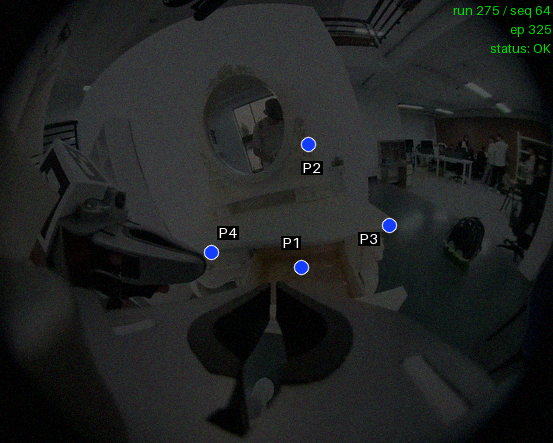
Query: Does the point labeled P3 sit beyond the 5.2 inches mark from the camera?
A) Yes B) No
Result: A)
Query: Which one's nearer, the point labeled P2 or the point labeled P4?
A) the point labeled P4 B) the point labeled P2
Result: A)
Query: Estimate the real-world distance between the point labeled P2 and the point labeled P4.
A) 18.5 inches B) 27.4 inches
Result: B)
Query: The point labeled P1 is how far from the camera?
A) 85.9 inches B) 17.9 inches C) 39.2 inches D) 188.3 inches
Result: B)
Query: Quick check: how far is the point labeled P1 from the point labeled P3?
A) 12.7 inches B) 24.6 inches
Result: A)
